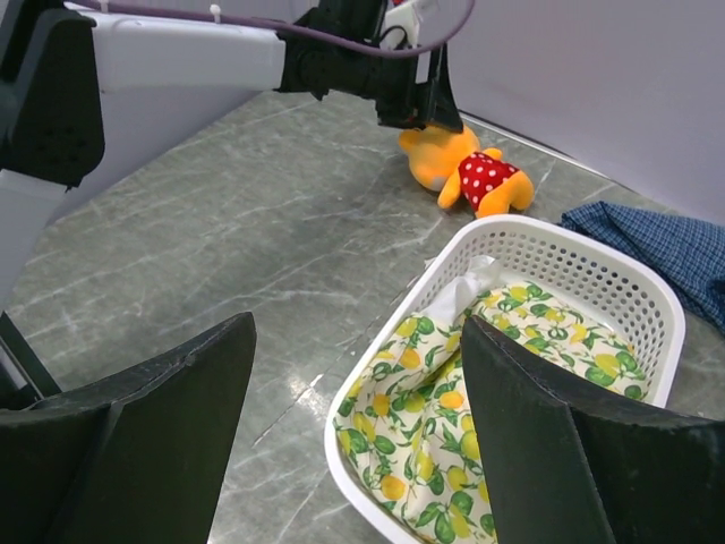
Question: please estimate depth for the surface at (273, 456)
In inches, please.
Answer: Maybe 17.9 inches.

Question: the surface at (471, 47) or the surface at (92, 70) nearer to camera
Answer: The closer one is the surface at (92, 70).

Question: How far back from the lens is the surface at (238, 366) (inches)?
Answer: Roughly 5.2 inches.

